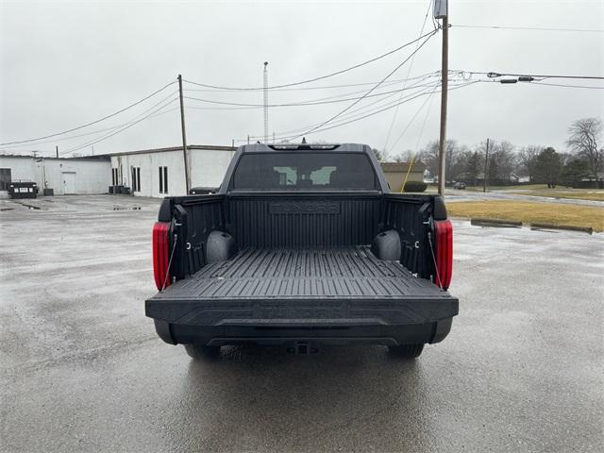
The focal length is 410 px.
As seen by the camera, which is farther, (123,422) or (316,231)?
(316,231)

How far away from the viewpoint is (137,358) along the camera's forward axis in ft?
13.3

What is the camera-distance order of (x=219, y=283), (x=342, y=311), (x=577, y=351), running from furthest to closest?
1. (x=577, y=351)
2. (x=219, y=283)
3. (x=342, y=311)

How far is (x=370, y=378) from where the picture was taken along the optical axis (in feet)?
11.8

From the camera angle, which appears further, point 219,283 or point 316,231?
point 316,231

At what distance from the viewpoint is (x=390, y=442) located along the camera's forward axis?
2.73 metres

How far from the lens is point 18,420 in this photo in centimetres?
298

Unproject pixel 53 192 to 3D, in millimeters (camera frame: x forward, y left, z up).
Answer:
(44812, 27017, 3640)

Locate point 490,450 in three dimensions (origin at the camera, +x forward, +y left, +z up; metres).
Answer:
(2.65, -1.21, -1.44)

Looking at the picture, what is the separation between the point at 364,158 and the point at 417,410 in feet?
9.78

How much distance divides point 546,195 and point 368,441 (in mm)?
50684

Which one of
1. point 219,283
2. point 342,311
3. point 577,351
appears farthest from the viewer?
point 577,351

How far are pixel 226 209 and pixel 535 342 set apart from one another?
3.72 meters

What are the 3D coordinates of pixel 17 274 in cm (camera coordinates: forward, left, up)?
(779, 538, -90)

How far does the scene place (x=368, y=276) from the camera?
11.2 feet

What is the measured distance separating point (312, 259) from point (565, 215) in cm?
2080

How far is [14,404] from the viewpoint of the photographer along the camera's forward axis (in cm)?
320

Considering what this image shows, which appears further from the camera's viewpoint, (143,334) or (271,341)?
(143,334)

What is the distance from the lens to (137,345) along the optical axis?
4.38m

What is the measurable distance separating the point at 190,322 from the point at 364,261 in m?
1.87

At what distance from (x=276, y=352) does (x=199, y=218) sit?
156 cm

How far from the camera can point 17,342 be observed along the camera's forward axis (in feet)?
14.6

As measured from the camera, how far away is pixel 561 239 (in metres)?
13.0
